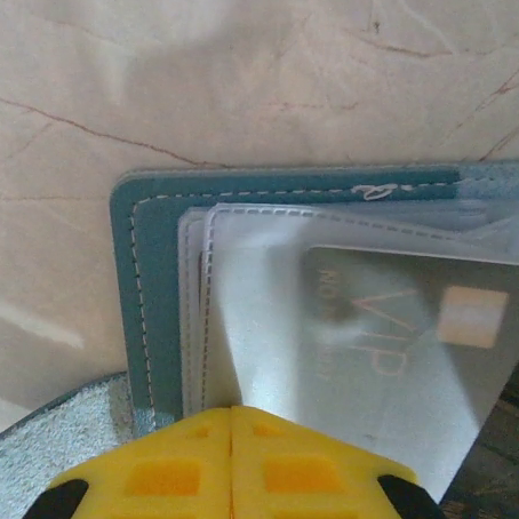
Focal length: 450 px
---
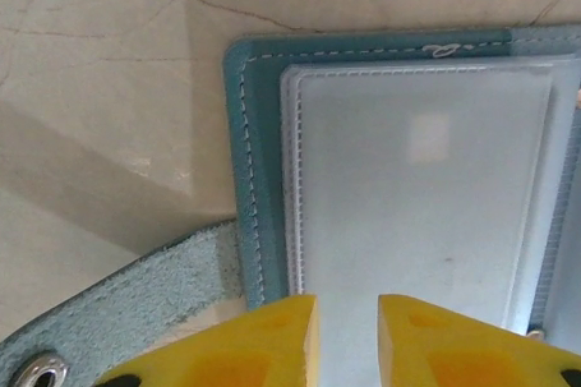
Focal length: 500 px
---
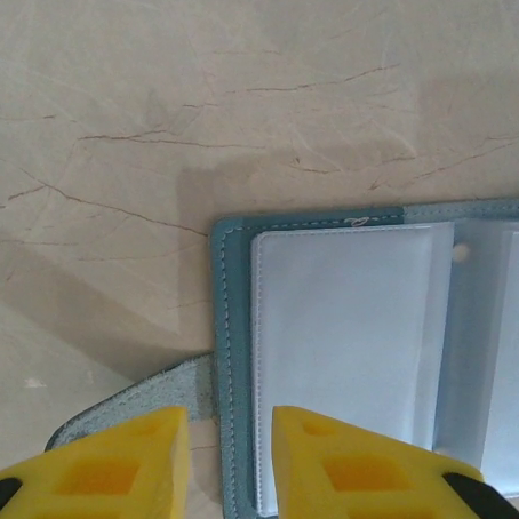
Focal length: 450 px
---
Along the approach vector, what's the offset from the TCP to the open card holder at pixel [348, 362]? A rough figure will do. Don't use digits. Four centimetres
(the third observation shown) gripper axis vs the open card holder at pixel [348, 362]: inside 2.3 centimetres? No
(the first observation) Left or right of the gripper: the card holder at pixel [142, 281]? Left
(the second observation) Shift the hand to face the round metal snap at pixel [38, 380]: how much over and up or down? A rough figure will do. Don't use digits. Five centimetres to the left, zero centimetres down
